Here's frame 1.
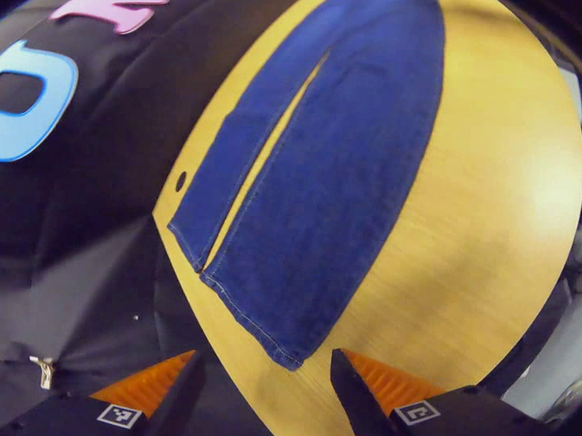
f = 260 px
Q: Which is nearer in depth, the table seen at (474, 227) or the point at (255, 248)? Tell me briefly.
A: The table seen at (474, 227).
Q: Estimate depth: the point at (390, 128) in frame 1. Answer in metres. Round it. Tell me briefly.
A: 0.20 metres, roughly.
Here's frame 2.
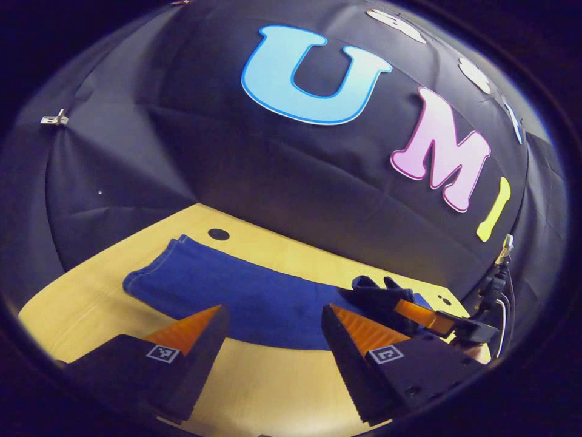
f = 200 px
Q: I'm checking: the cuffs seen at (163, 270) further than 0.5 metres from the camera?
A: nope
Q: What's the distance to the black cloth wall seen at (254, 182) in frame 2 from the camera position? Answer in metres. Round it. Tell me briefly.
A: 0.49 metres, roughly.
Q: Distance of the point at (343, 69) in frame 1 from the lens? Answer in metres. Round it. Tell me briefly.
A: About 0.27 metres.
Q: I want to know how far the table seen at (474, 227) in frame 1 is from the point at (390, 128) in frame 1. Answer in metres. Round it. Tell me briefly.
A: 0.12 metres or so.
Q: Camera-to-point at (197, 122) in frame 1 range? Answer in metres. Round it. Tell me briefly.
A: It's 0.61 metres away.
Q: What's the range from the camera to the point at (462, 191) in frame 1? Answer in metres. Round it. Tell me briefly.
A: The point at (462, 191) in frame 1 sits about 0.15 metres away.
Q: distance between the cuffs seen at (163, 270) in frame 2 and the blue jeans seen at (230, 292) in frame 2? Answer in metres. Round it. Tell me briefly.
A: Straight line: 0.12 metres.
